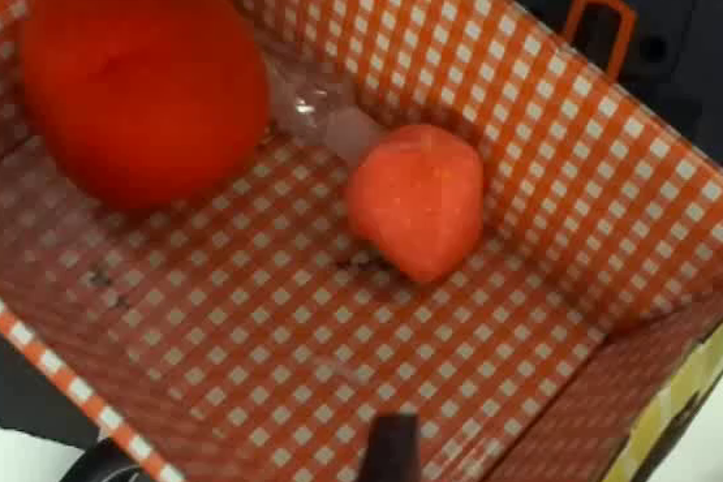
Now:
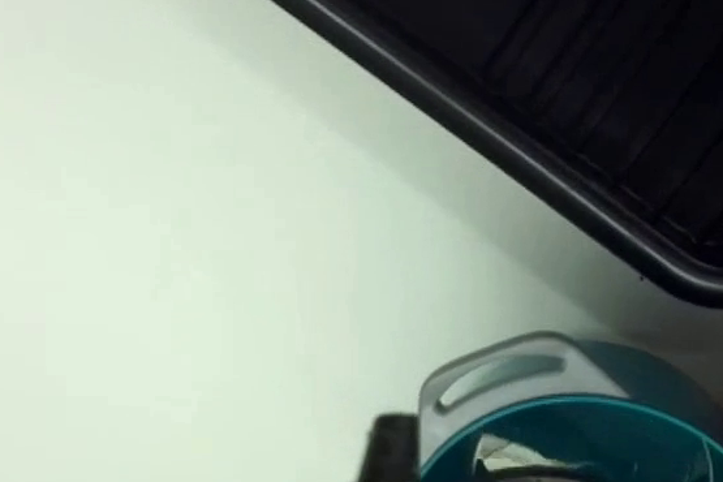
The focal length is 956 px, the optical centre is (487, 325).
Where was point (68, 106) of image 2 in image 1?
out of view
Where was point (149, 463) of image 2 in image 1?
out of view
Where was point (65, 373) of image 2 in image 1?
out of view
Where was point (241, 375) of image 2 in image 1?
out of view
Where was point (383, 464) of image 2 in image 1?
on the gripper
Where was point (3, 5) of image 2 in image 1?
out of view
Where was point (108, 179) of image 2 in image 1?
out of view
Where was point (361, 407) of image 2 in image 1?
out of view
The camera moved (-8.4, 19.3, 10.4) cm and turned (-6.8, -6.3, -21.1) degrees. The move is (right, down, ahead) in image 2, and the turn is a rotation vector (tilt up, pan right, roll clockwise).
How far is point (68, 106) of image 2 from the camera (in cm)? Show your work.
Match in image 1: out of view, so can't triangulate
Estimated depth ~ 34.0 cm
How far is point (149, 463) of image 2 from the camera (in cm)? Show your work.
Match in image 1: out of view, so can't triangulate
Estimated depth ~ 37.0 cm
